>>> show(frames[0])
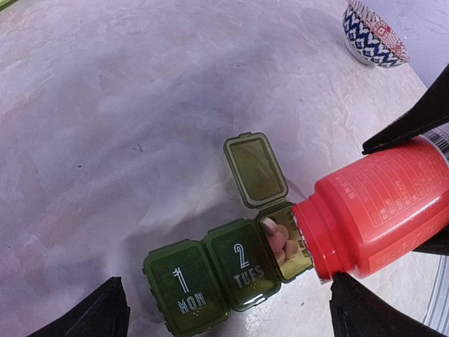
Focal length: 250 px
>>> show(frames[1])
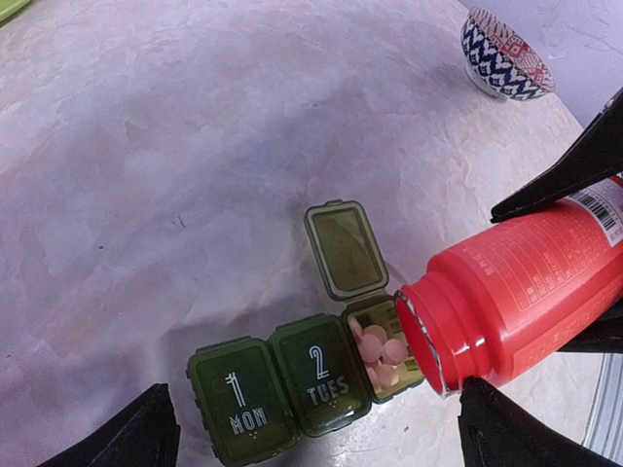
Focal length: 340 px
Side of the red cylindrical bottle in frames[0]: right.
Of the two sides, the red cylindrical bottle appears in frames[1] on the right.
